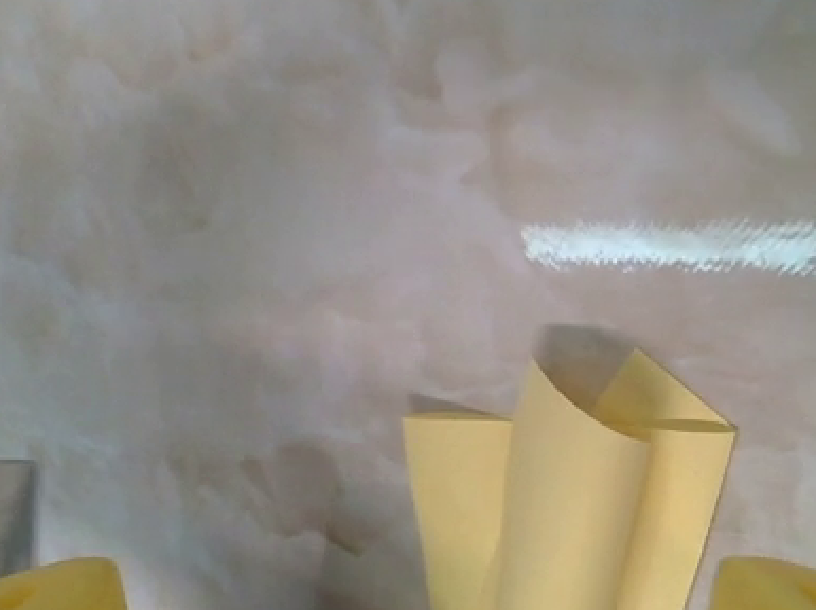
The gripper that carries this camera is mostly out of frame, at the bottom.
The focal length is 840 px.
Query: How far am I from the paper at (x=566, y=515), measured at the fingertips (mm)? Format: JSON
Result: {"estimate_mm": 74}
